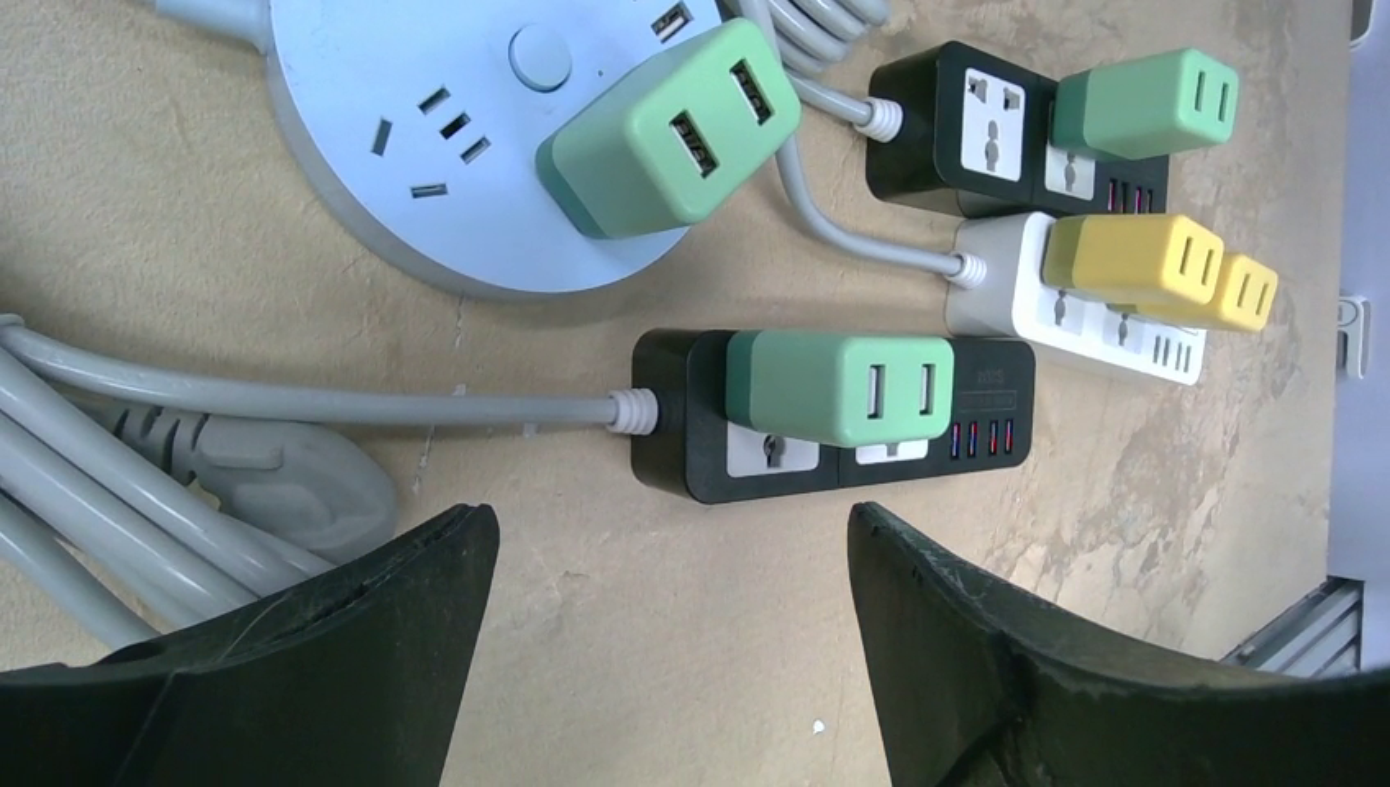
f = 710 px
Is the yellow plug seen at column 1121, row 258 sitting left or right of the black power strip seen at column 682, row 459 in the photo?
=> Right.
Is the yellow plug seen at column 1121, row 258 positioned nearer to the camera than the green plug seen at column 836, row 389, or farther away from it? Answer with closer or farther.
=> Farther.
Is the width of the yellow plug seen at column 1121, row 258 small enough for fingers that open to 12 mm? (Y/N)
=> N.
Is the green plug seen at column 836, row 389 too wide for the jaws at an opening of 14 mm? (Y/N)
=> Y.
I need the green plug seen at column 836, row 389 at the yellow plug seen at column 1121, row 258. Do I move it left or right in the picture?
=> Right.
